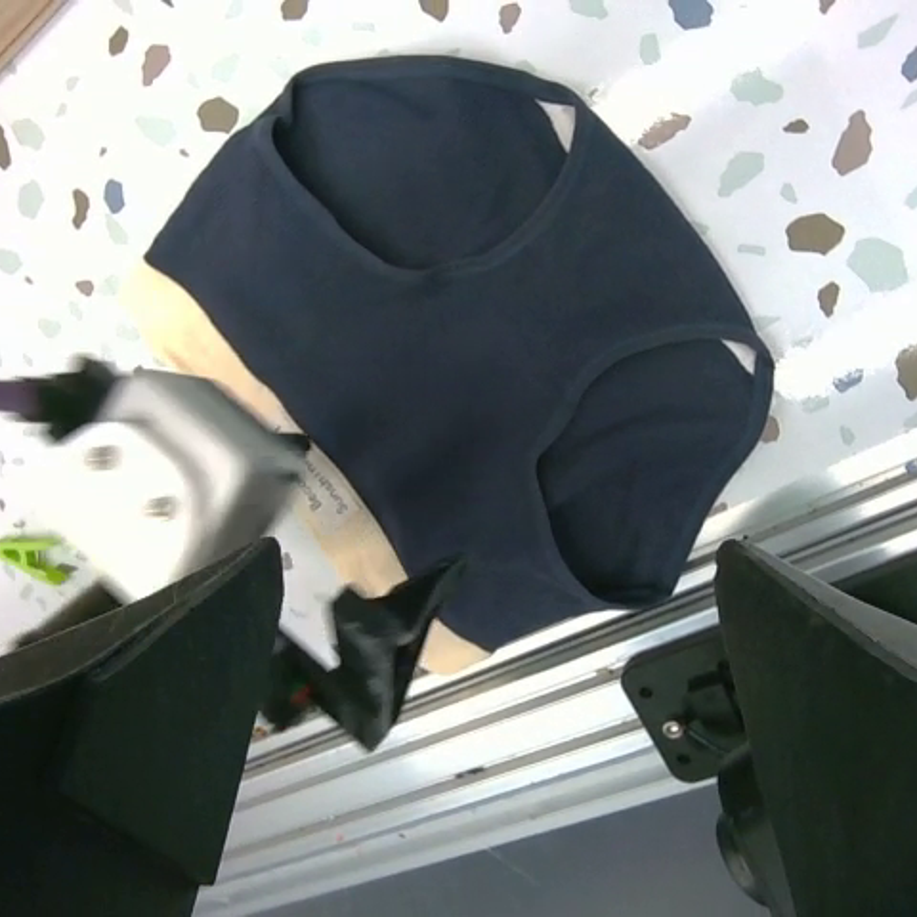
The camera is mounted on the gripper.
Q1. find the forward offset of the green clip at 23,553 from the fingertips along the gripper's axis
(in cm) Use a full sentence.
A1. The remaining forward travel before the fingers are even with the green clip at 23,553 is 16.3 centimetres.

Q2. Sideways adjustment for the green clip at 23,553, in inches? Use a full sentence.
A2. Measured left/right from the fingertips, the green clip at 23,553 sits 11.2 inches to the left.

